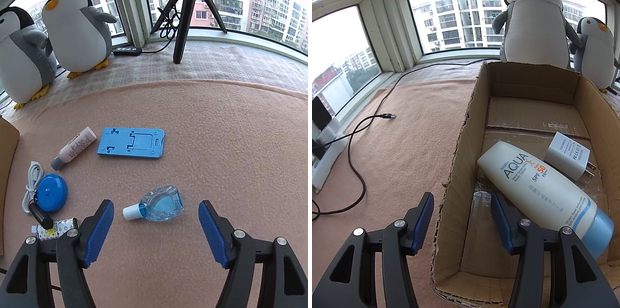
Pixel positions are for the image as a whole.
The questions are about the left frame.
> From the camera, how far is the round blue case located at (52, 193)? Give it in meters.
0.154 m
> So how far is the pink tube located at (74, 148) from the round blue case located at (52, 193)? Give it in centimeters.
6.3 cm
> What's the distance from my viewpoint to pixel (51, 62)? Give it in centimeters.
26.5 cm
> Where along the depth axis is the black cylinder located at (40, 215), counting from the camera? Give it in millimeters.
134 mm
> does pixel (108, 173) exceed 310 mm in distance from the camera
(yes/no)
No
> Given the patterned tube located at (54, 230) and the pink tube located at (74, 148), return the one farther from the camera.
The pink tube
